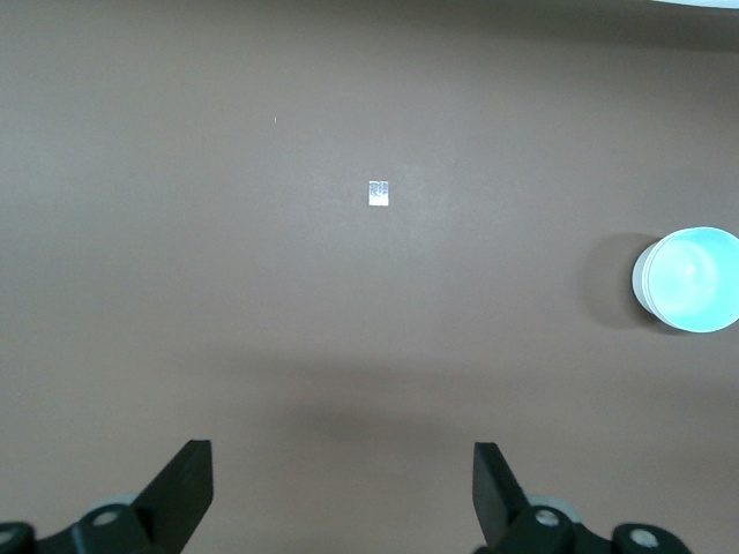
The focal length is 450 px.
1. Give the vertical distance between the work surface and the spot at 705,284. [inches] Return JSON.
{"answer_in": 0.6}
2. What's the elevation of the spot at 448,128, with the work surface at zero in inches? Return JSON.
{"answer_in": 0.0}
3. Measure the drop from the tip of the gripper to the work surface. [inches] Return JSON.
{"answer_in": 15.8}
